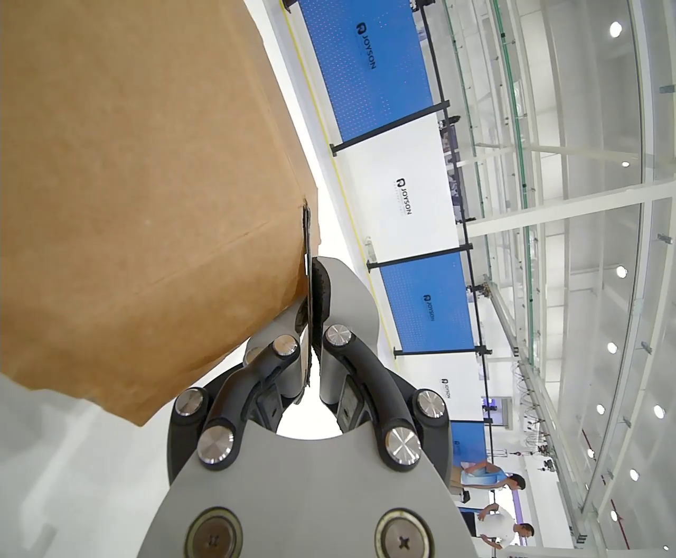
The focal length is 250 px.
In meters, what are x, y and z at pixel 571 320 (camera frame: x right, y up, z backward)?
(4.586, -0.815, -4.283)

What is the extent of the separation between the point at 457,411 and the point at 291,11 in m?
5.415

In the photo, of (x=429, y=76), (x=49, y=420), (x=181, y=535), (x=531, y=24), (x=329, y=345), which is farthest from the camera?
(x=531, y=24)

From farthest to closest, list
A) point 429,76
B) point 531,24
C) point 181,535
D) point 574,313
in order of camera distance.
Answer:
point 574,313 > point 531,24 > point 429,76 > point 181,535

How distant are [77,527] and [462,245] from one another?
131.37 inches

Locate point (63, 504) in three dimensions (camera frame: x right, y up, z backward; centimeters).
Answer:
(-11.9, -10.6, -10.7)

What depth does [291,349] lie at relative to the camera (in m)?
0.085

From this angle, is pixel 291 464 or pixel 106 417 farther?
pixel 106 417

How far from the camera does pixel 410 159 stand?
2666 millimetres

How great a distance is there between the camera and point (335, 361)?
0.085 metres

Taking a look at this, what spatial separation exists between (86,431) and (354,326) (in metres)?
0.144

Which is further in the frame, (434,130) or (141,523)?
(434,130)

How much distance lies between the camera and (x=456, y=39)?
3.671 meters

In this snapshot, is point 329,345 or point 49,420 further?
point 49,420

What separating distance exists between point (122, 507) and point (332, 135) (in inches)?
123.66

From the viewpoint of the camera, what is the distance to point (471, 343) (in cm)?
332.5

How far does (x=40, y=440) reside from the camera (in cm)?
10.7

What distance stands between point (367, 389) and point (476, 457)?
5263mm

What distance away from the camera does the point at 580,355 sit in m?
4.409

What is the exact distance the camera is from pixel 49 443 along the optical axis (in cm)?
11.0

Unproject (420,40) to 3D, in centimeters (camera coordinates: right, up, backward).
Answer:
(92.7, 216.8, -217.2)

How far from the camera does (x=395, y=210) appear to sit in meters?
2.982

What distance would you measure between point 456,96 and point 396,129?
2507 mm
